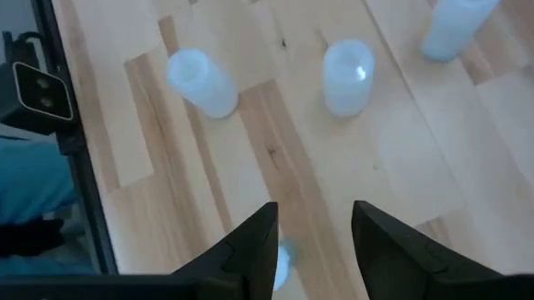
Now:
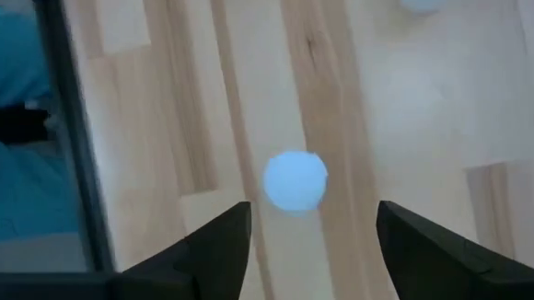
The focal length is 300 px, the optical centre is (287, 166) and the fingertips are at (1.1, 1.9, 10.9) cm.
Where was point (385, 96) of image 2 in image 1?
[335, 179]
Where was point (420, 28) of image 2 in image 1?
[351, 127]
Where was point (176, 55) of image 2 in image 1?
[174, 179]
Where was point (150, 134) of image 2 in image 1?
[160, 243]
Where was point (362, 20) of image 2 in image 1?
[307, 128]
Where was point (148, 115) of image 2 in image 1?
[157, 228]
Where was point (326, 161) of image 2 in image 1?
[296, 246]
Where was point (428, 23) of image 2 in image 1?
[357, 123]
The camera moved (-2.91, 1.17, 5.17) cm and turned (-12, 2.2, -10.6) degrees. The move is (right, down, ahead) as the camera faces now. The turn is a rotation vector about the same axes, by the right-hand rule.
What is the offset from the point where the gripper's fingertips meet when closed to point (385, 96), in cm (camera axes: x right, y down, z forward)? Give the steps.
Same point in image 1: (335, 179)
Lens distortion: small
Corrected for the turn = (335, 179) rotated by (12, -2.2, 10.6) degrees = (326, 124)
Parallax in x = 326 - 385 = -59 px
Pixels from centre = 326 - 287 = 39 px
Depth = (focal length * move right - pixels from centre * move ahead) / parallax = (300 * (-2.91) - 39 * 5.17) / (-59) = (-873 - 201.63) / (-59) = -1074.63 / (-59) = 18.2 cm
Right of the camera = (x - centre x) * depth / focal length = (385 - 287) * 18.2 / 300 = 5.9 cm
Down from the camera = (y - centre y) * depth / focal length = (96 - 166) * 18.2 / 300 = -4.2 cm
Offset = (right, down, depth) - fingertips = (5.9, -4.2, 18.2) - (1.1, 1.9, 10.9) = (4.8, -6.1, 7.3) cm
Between the fingers? no
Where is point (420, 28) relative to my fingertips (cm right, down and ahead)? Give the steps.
Same point in image 1: (351, 127)
Lens distortion: small
Corrected for the turn = (351, 127) rotated by (12, -2.2, 10.6) degrees = (354, 73)
Parallax in x = 354 - 420 = -66 px
Pixels from centre = 354 - 287 = 67 px
Depth = (focal length * move right - pixels from centre * move ahead) / parallax = (300 * (-2.91) - 67 * 5.17) / (-66) = (-873 - 346.39) / (-66) = -1219.39 / (-66) = 18.5 cm
Right of the camera = (x - centre x) * depth / focal length = (420 - 287) * 18.5 / 300 = 8.2 cm
Down from the camera = (y - centre y) * depth / focal length = (28 - 166) * 18.5 / 300 = -8.5 cm
Offset = (right, down, depth) - fingertips = (8.2, -8.5, 18.5) - (1.1, 1.9, 10.9) = (7.1, -10.4, 7.6) cm
Between the fingers? no
